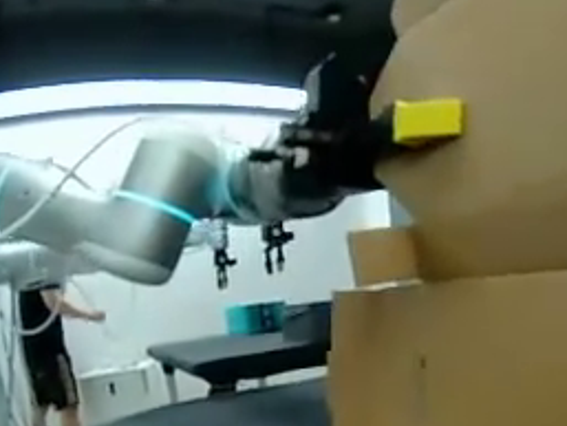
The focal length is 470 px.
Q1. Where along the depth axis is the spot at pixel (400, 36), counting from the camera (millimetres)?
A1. 316

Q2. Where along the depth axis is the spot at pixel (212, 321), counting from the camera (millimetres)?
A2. 3069

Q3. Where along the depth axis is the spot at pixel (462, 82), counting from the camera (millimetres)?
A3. 250

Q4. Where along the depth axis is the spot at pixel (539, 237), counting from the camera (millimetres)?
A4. 194

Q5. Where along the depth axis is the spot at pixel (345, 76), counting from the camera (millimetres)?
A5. 348

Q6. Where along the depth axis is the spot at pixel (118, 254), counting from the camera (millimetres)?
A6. 464

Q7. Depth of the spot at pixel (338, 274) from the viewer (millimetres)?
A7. 3611

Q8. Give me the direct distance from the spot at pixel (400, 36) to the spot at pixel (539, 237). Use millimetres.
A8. 189

